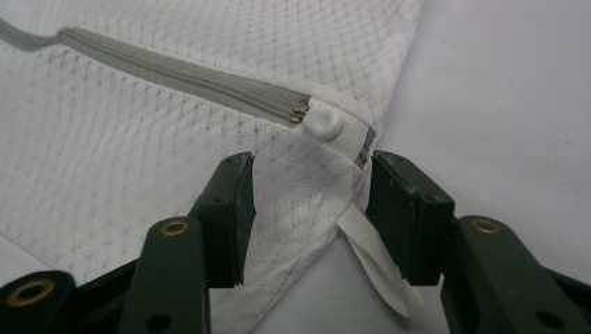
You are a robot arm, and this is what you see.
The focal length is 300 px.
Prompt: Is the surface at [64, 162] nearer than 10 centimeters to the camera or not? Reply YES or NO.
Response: NO.

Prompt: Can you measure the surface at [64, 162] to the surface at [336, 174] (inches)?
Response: 5.4 inches.

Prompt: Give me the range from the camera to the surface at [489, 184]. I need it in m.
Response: 0.107 meters.

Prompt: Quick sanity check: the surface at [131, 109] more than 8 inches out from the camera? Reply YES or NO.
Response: NO.

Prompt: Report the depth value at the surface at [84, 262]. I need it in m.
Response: 0.118 meters.

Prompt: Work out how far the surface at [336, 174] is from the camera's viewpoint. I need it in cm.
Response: 10.2 centimeters.

